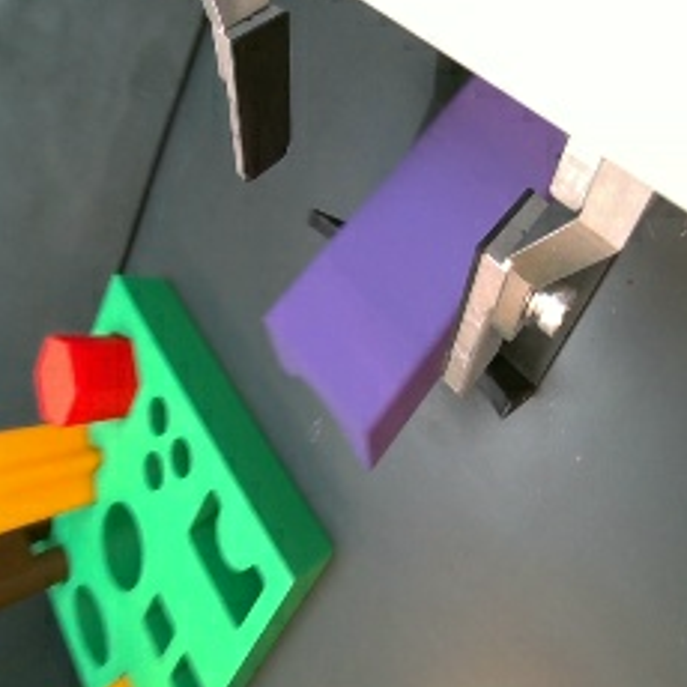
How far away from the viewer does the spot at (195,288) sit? 38.8 centimeters
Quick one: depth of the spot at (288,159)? 34.0 centimeters
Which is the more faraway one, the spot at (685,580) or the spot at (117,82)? the spot at (117,82)
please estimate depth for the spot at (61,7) 34.7 centimeters
